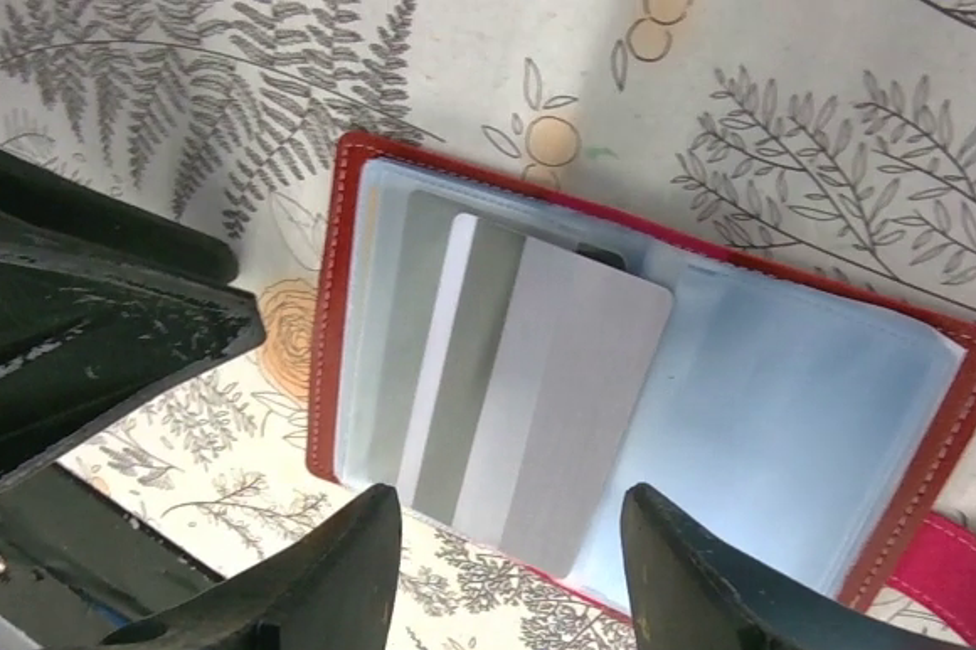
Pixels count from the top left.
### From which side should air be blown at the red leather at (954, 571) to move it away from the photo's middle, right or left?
left

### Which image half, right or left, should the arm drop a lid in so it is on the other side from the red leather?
left

